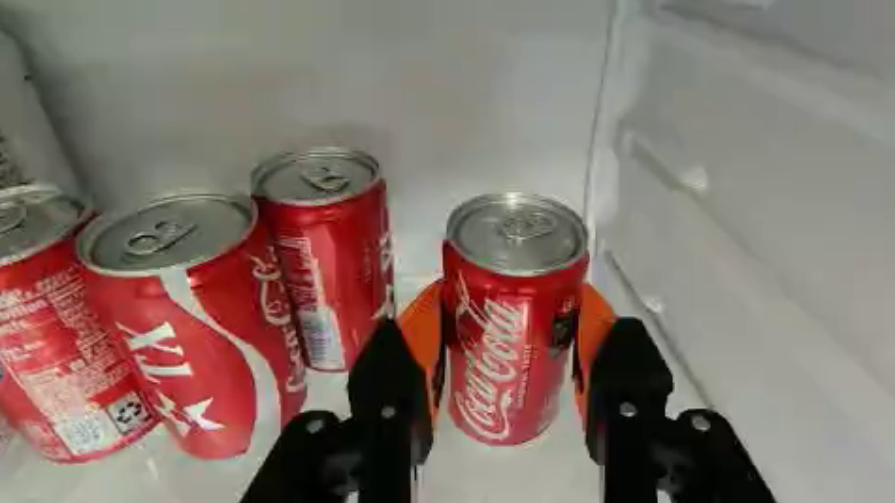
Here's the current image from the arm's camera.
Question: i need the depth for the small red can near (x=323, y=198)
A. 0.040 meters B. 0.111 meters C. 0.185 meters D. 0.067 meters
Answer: C

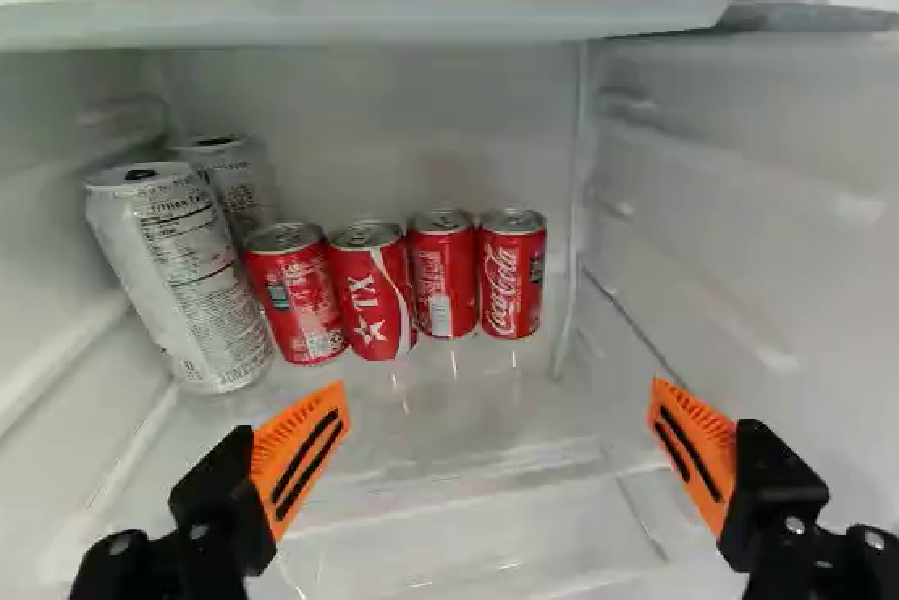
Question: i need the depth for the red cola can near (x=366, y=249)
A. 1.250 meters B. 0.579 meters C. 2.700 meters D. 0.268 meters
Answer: D

